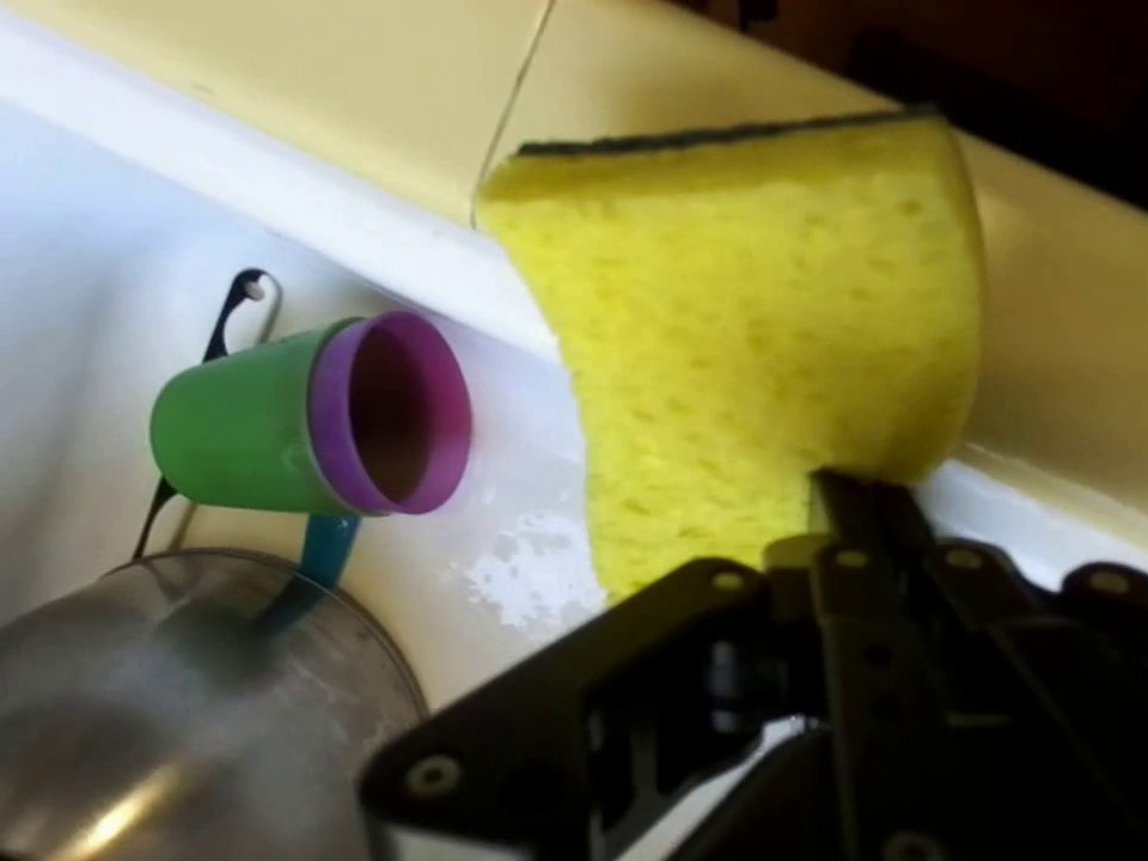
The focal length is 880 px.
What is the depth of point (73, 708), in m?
0.298
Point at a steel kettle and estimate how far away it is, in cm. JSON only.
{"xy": [173, 719], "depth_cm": 30.4}
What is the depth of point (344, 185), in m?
0.185
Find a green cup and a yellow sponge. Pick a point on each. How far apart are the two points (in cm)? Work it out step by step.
Green cup: pixel (240, 420), depth ≈ 31.0 cm
Yellow sponge: pixel (736, 335), depth ≈ 14.3 cm
Gap across the image ≈ 16.7 cm
Depth gap = 31.0 - 14.3 = 16.7 cm
Distance = sqrt(gap across the image^2 + depth gap^2) = sqrt(16.7^2 + 16.7^2) = 23.6 cm
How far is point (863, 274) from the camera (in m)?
0.135
